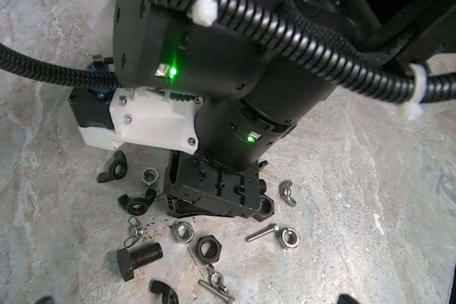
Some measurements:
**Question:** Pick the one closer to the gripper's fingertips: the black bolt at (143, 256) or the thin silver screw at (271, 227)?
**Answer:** black bolt

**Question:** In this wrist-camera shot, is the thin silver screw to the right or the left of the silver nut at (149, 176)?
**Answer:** right

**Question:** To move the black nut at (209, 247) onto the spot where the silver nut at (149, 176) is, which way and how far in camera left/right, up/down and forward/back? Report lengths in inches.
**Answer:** 2.6 left, 2.5 up, 1.2 forward

